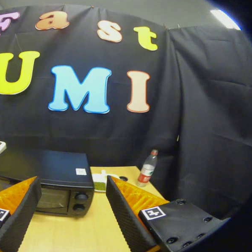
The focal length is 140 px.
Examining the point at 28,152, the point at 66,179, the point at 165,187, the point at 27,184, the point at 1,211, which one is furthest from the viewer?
the point at 165,187

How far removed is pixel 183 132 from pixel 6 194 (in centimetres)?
105.1

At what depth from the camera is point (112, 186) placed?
0.409ft

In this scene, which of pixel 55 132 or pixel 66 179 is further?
pixel 55 132

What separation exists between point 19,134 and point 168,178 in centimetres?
117.1

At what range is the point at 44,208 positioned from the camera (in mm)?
290

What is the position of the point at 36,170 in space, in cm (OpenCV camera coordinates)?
(-23.7, 15.1, 30.4)

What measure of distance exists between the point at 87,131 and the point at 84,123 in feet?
0.19

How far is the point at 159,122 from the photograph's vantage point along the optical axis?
100.1cm

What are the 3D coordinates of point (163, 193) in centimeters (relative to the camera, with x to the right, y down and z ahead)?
(38.8, 64.3, 101.5)

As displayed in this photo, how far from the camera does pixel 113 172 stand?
764 mm

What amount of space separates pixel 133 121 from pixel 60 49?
0.70 meters

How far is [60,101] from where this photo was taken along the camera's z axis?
684 mm

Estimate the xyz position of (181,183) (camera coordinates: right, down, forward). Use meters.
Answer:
(0.482, 0.490, 0.896)

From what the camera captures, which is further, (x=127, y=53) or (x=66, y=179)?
(x=127, y=53)

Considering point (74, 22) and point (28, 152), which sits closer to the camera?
point (28, 152)

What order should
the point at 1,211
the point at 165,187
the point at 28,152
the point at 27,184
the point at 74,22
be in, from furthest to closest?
the point at 165,187, the point at 74,22, the point at 28,152, the point at 27,184, the point at 1,211

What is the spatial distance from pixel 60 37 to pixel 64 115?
0.58m

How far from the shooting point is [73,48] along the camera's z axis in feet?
2.15

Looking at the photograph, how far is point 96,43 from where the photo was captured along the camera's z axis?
71.4 cm

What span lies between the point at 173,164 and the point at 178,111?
1.540 ft

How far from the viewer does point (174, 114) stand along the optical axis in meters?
1.04

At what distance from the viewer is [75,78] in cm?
69.7
